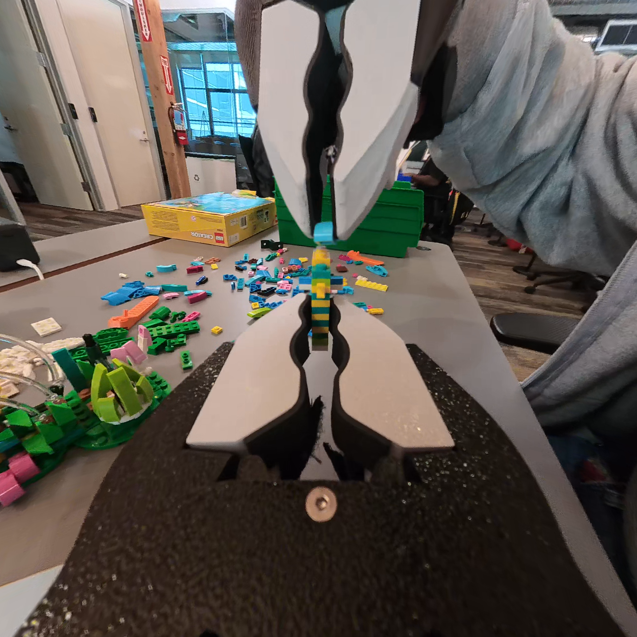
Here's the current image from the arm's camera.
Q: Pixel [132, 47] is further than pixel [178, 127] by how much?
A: The range offset of pixel [132, 47] beyond pixel [178, 127] is 67.4 centimetres.
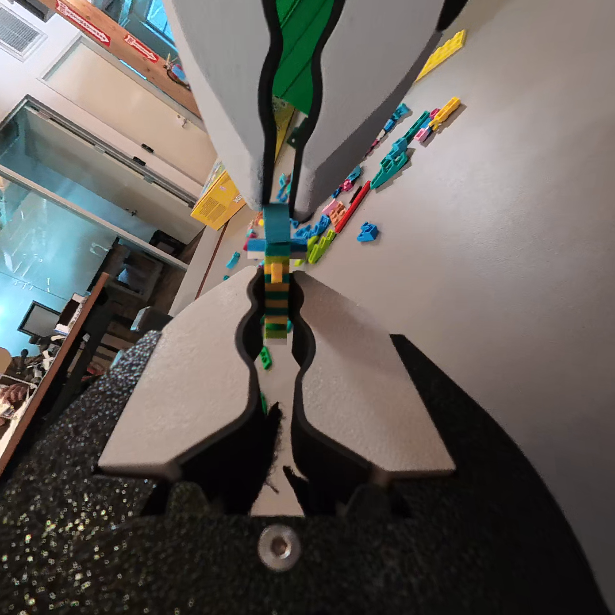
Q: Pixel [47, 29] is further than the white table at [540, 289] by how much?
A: The range offset of pixel [47, 29] beyond the white table at [540, 289] is 365.8 centimetres.
